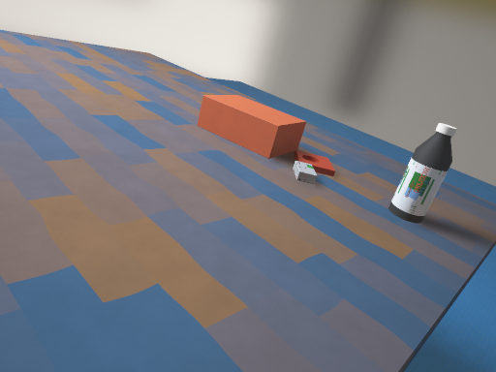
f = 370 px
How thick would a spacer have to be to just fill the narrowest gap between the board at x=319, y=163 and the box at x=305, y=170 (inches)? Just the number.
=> 0.5
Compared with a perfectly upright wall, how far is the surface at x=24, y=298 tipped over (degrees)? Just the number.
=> 90
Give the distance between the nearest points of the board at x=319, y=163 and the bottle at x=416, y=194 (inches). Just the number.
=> 5.3
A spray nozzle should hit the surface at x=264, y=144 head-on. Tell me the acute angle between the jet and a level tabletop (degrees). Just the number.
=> 0
